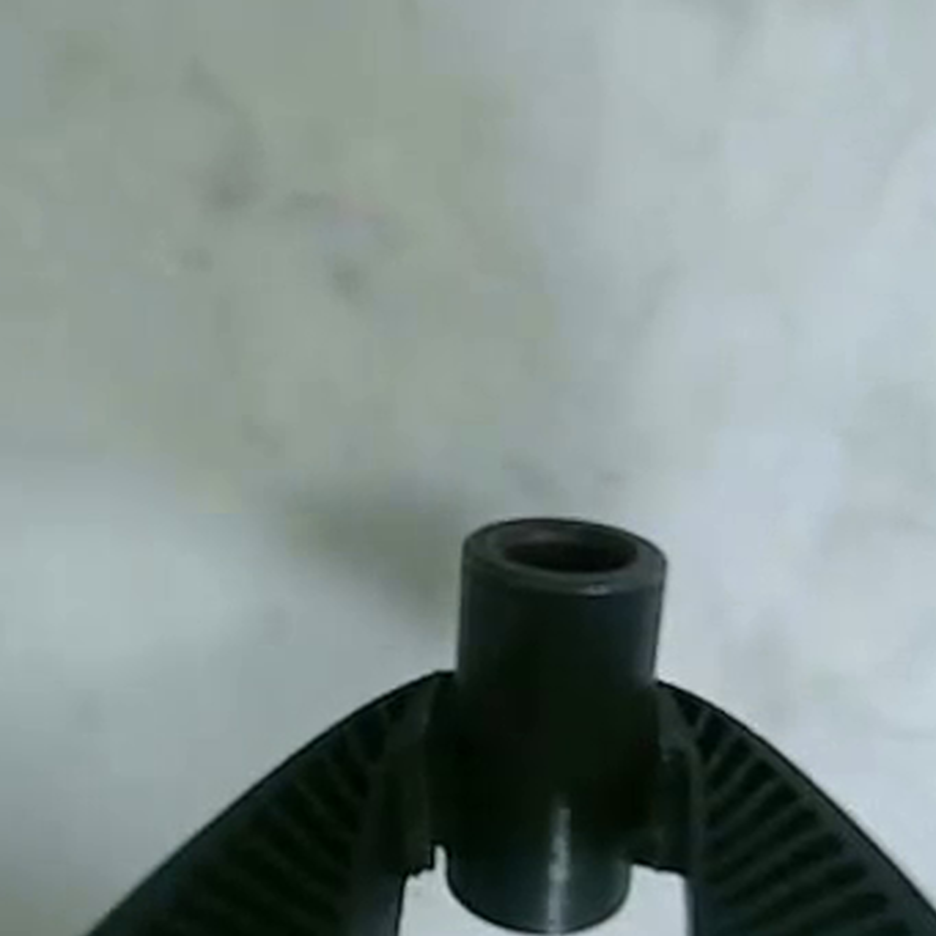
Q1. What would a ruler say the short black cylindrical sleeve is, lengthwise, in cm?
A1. approximately 4.2 cm

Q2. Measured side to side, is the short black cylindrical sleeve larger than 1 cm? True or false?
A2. true

